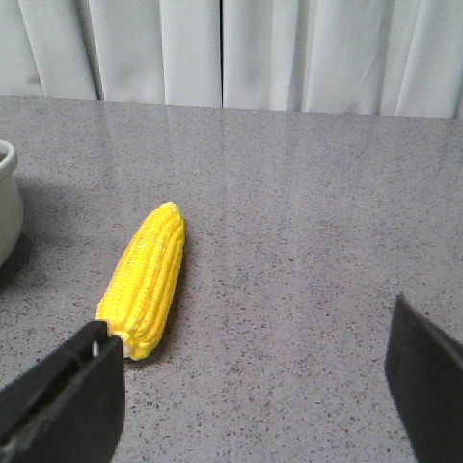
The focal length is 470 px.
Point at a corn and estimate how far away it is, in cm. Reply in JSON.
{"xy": [133, 308], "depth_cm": 33.2}
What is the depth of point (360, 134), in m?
0.68
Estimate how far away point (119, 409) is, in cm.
11.4
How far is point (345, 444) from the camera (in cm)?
30.3
